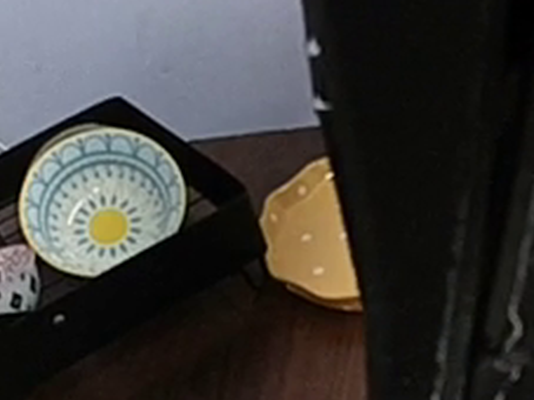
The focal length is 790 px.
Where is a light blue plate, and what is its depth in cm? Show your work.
Pixel: (102, 189)
Endpoints: (26, 235), (171, 156)
Span in the image = √((171 - 26)² + (235 - 156)²) = 165 px
True span ≈ 12.2 cm
Distance = focal length × true span / span in the image = 790 × 12.2 / 165 = 58.4 cm
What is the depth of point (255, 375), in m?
0.49
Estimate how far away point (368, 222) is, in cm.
7.8
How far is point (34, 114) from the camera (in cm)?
86.0
